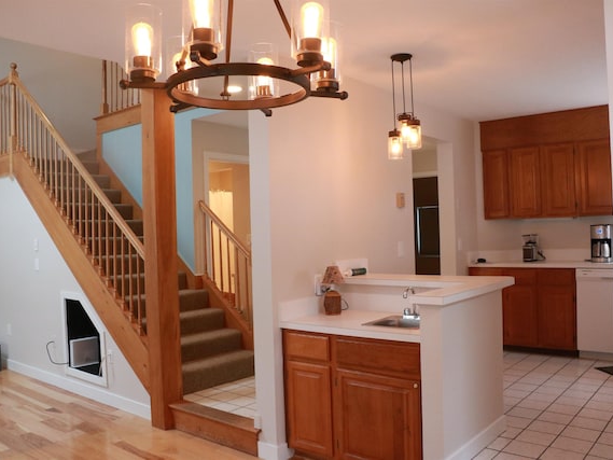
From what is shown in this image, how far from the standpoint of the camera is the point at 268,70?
4.82 feet

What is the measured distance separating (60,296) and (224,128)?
8.52 feet

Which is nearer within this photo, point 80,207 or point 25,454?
point 25,454

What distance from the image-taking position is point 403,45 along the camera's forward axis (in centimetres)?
351

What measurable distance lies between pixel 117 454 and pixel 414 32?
3.23m

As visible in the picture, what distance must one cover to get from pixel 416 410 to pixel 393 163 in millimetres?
2404

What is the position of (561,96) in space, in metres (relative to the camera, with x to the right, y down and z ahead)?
(2.41, -1.26, 5.14)

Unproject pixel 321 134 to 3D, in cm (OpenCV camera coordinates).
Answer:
(11, -67, 378)

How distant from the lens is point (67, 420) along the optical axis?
4158 mm

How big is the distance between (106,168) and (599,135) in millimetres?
5544

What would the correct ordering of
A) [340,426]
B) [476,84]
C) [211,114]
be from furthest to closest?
[211,114]
[476,84]
[340,426]

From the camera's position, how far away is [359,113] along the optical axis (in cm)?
423

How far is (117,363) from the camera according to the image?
4416 mm

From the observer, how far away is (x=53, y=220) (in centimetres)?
512

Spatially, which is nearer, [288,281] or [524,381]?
[288,281]

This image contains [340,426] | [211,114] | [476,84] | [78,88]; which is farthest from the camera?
[78,88]

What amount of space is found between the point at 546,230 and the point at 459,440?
13.1 ft

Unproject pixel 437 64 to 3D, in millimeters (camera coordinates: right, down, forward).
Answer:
(958, -1209, 3958)

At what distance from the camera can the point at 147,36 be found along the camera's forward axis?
1.58 m

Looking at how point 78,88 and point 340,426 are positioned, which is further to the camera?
point 78,88

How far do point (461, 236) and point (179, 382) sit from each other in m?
3.41

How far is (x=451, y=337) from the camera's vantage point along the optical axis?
114 inches

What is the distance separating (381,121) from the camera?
4.52 metres
